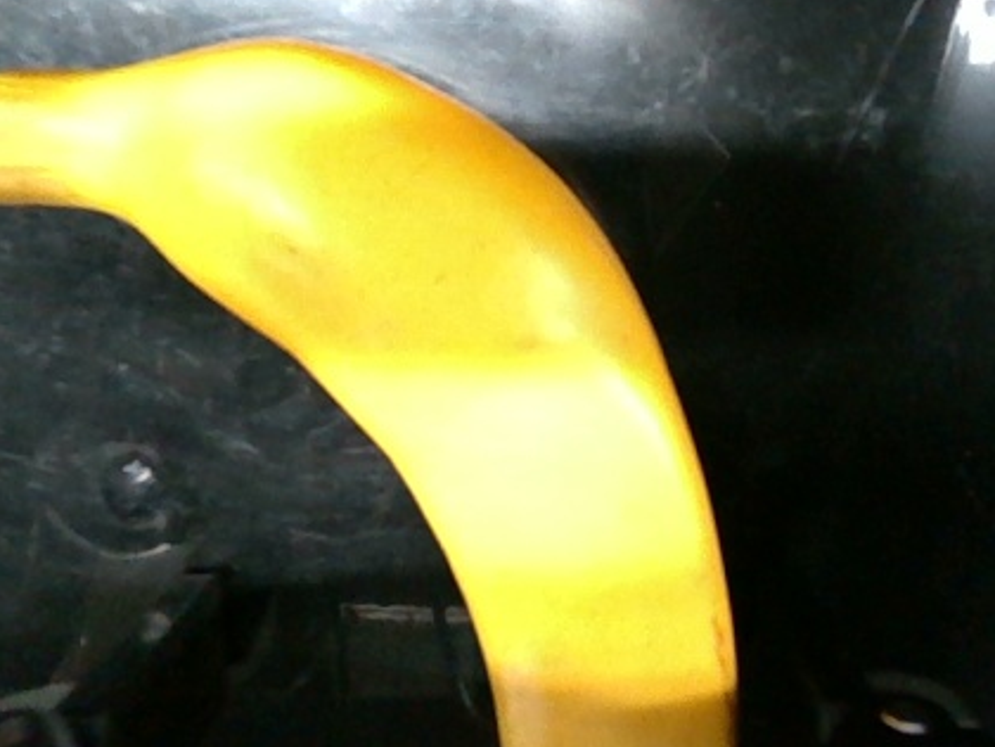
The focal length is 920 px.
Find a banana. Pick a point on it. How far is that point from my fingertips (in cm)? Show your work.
Where the fingertips would meet: pixel (494, 592), depth ≈ 16.4 cm
Banana: pixel (498, 378), depth ≈ 10.1 cm
Ahead = object depth - fingertip depth = 10.1 - 16.4 = -6.3 cm
Right of the fingertips ≈ 0.4 cm
Down from the fingertips ≈ -4.8 cm
Total distance = √(ahead² + right² + down²) = √((-6.3)² + 0.4² + (-4.8)²) = 7.9 cm
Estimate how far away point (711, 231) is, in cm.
13.9
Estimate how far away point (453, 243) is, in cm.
10.0
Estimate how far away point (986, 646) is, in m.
0.156
